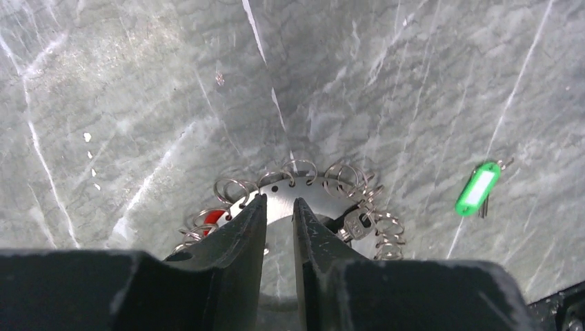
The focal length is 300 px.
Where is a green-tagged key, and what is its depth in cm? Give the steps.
Pixel: (472, 200)
Edge pixels: (467, 215), (494, 162)
Span in the image = sqrt((494 - 467)^2 + (215 - 162)^2) = 59 px
Physical span: about 4.8 cm
Depth = focal length * physical span / span in the image = 300 * 4.8 / 59 = 24.4 cm
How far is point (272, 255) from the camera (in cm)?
21.6
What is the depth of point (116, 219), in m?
0.177
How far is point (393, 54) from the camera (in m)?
0.175
